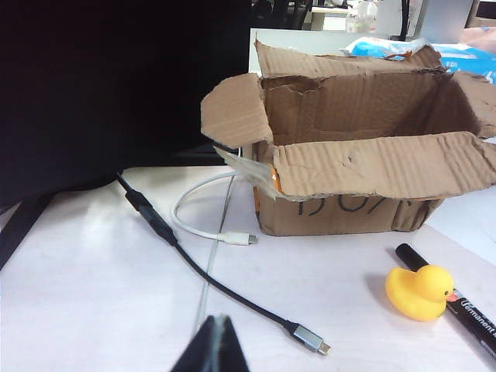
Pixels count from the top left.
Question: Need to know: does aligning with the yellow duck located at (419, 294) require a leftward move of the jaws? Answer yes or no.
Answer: no

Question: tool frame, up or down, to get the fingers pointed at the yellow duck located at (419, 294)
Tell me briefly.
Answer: Move down.

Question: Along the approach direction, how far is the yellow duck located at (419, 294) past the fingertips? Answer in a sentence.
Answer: The forward offset of the yellow duck located at (419, 294) from the gripper's fingertips along the gripper's pointing direction is 13.9 cm.

